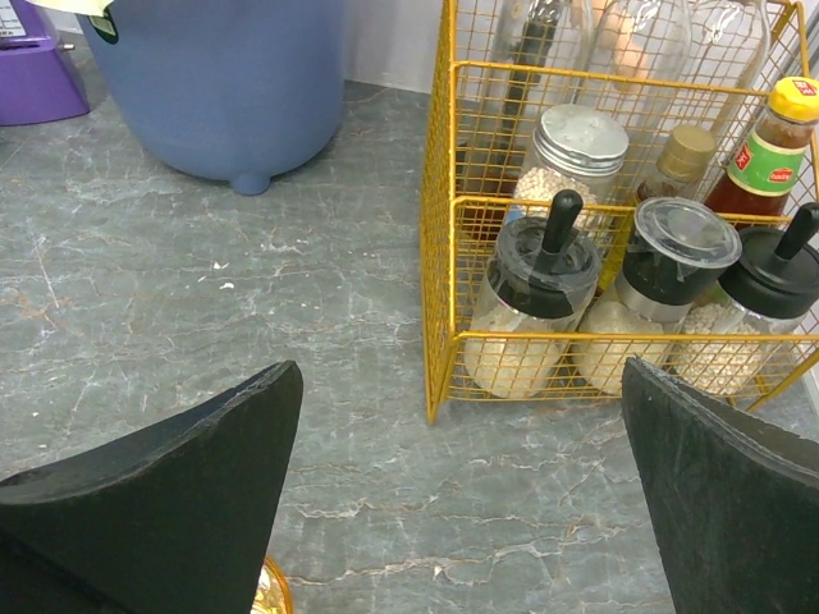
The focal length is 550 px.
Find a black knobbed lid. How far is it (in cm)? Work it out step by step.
Location: (773, 282)
Edges: (759, 314), (810, 202)
Apparent span = √((810 - 759)² + (314 - 202)²) = 123 px
Actual span ≈ 7.2 cm
Depth = focal length · actual span / apparent span = 550 · 7.2 / 123 = 32.2 cm
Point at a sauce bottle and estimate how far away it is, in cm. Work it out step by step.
Location: (759, 179)
Edges: (749, 135), (800, 166)
Apparent span = √((800 - 749)² + (166 - 135)²) = 60 px
Actual span ≈ 3.7 cm
Depth = focal length · actual span / apparent span = 550 · 3.7 / 60 = 33.9 cm
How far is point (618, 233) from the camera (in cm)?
35.6
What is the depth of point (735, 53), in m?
0.372
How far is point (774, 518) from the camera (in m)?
0.076
